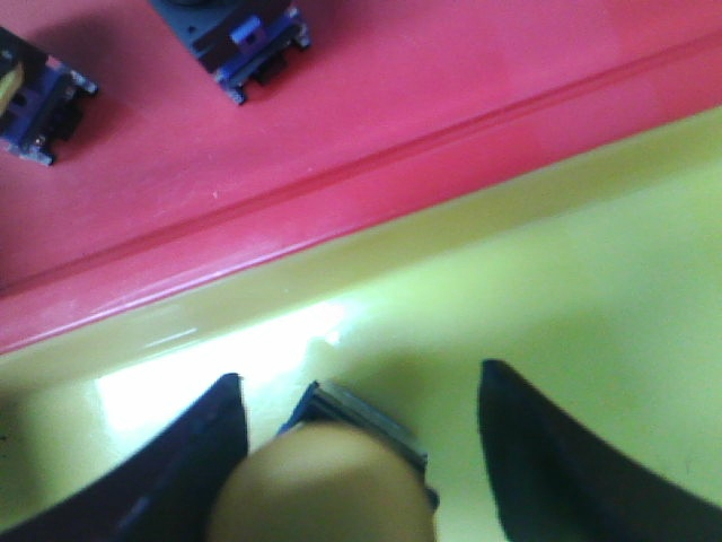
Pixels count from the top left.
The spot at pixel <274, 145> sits 0.179 m from the camera.
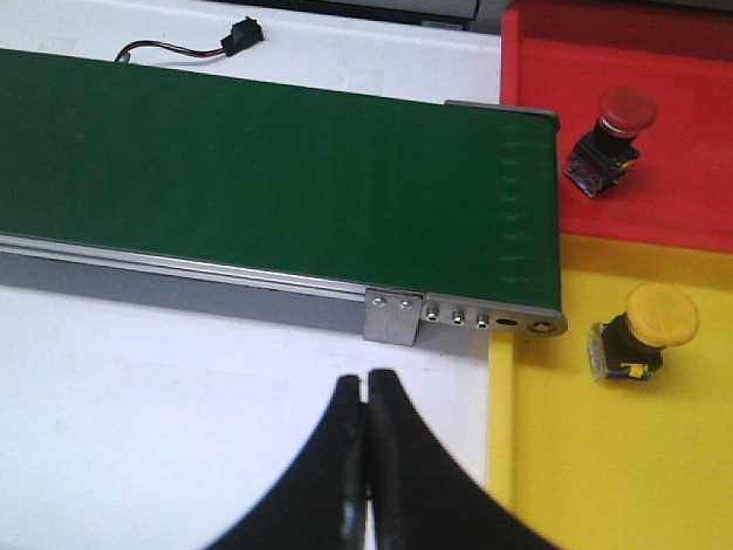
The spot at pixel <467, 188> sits 0.360 m from the camera.
